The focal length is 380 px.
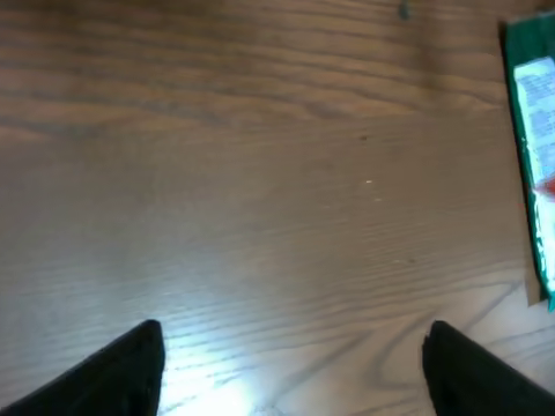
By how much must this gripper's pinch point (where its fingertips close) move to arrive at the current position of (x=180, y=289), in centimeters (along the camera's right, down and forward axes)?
(-6.8, 2.2, 16.3)

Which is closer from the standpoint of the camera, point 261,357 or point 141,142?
point 141,142

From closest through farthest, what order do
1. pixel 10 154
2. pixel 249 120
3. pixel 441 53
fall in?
1. pixel 10 154
2. pixel 249 120
3. pixel 441 53

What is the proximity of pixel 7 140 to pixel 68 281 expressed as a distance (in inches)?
3.47

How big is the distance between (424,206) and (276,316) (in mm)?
161

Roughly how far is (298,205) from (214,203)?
0.064 meters

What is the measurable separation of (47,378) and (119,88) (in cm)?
18.3

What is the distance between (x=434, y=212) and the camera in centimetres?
33.2

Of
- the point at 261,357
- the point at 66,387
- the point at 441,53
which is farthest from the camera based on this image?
the point at 441,53

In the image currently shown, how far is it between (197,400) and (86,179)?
170mm

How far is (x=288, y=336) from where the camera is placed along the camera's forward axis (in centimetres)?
29.2

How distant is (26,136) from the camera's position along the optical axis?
0.217m

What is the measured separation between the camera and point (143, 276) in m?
0.248

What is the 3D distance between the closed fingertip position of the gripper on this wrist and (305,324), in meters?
0.210

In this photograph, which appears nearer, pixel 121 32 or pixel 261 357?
pixel 121 32

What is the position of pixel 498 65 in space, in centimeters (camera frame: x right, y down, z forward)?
(20.9, -13.5, 34.3)

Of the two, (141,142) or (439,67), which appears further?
(439,67)

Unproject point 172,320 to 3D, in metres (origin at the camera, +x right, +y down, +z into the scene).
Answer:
(-0.071, 0.077, 0.258)

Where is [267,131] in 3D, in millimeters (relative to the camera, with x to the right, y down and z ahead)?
(-7, -55, 269)

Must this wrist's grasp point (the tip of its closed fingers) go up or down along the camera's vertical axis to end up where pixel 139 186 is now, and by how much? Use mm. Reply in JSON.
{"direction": "up", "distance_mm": 47}

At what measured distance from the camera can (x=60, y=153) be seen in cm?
22.4

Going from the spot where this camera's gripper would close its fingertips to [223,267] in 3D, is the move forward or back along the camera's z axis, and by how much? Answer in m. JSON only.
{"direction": "forward", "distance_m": 0.172}

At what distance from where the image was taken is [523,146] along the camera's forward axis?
352mm

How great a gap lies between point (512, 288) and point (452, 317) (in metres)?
0.086

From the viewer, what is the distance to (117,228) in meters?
0.239

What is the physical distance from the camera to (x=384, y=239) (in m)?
0.315

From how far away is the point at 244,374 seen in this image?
0.281 m
